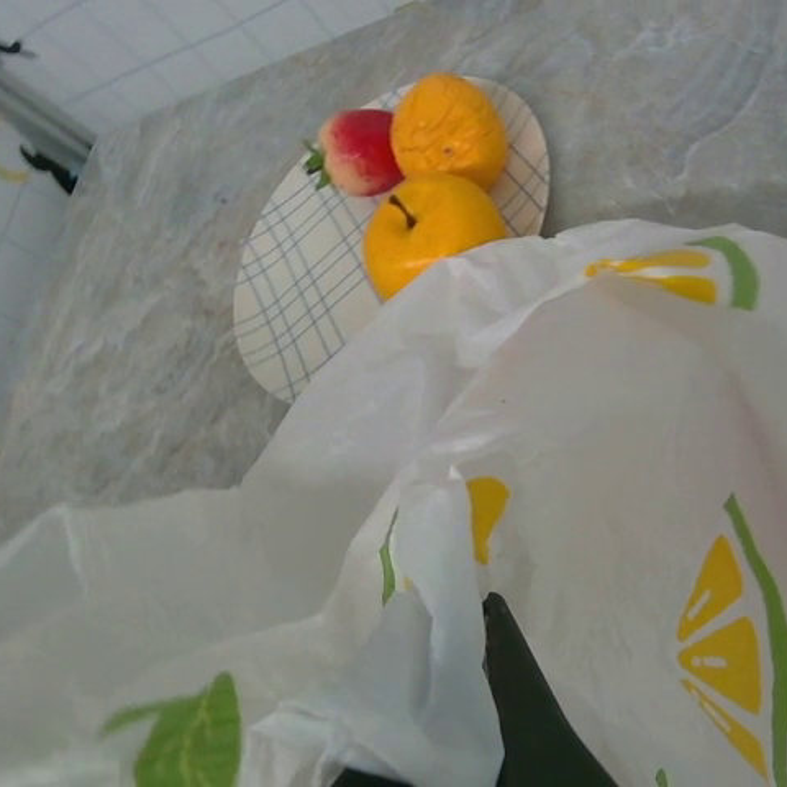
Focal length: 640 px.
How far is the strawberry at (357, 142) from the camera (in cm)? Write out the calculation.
Actual size ≈ 5.5 cm
Edges: (352, 111), (368, 196)
Size in pixels = √((368 - 352)² + (196 - 111)²) = 86 px
Distance from the camera = focal length · actual size / size in pixels = 640 · 5.5 / 86 = 40.9 cm
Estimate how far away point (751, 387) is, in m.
0.198
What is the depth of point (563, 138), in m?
0.393
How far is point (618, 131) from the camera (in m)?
0.372
